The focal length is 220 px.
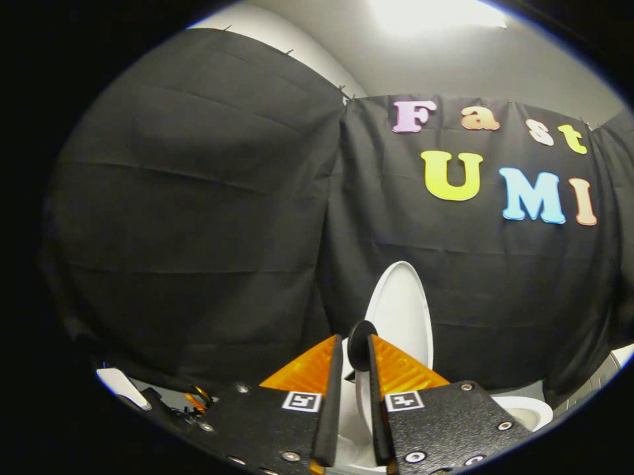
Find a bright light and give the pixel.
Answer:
(432, 14)

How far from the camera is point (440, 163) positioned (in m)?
0.942

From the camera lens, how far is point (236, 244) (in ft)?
2.771

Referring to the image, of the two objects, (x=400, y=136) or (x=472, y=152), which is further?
(x=400, y=136)

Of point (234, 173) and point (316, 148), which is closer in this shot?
point (234, 173)

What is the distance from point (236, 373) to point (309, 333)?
525 millimetres

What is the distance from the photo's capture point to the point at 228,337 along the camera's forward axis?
2.557 ft

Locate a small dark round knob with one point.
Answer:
[360,345]

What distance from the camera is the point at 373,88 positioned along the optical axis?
83.69 inches

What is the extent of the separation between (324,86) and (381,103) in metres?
0.415

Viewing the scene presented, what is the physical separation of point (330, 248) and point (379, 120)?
978 mm

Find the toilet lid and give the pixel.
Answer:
(401, 310)

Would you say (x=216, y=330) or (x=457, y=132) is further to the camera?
(x=457, y=132)

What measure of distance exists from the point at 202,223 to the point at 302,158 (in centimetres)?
63.4

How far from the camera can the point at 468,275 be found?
813 millimetres

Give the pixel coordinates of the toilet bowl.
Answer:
(529, 410)

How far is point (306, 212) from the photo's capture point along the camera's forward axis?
3.672 feet

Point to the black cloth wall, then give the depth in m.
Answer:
[195,218], 0.712 m

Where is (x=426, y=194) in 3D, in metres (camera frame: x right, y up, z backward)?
(0.539, 0.259, -0.969)

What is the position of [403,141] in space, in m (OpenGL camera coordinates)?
(0.467, 0.646, -1.059)

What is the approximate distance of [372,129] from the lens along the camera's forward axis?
1171 mm

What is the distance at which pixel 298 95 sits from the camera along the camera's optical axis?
980mm

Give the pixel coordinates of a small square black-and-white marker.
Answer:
[302, 400]
